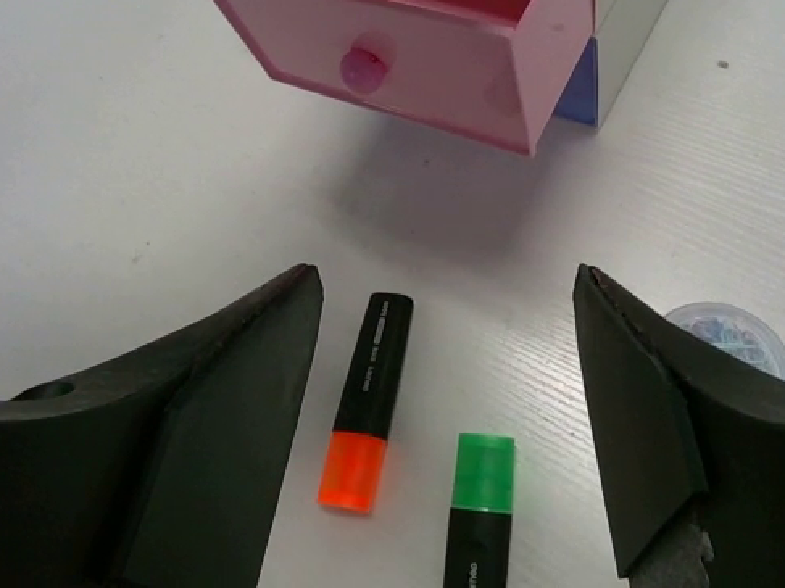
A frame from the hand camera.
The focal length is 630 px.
(1) What distance separates the pink drawer knob seen at x=363, y=71 from the camera? I need it in cm. Number only.
Solution: 26.1
(2) The pink drawer knob seen at x=363, y=71, left or right of the fingertips, and how much? I need it in cm. Number only. Count right as positive.
Solution: -4.0
